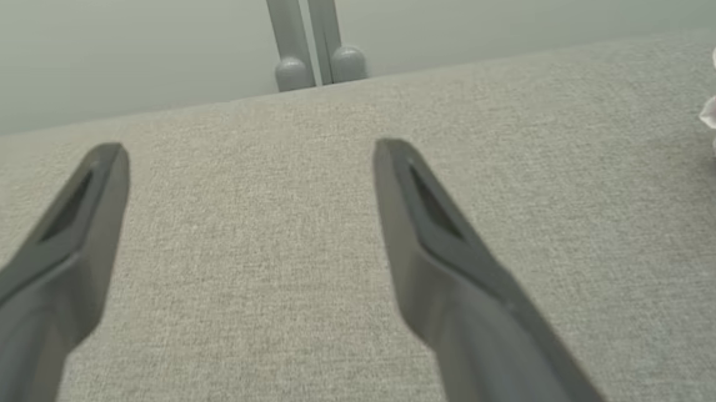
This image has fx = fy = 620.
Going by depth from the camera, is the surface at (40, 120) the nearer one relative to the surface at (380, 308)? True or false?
false
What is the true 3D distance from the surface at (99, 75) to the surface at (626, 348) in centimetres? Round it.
67 cm
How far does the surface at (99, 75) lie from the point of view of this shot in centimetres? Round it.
73 cm
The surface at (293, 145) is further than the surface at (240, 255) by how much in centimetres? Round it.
7 cm
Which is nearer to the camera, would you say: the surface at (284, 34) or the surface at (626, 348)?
the surface at (626, 348)
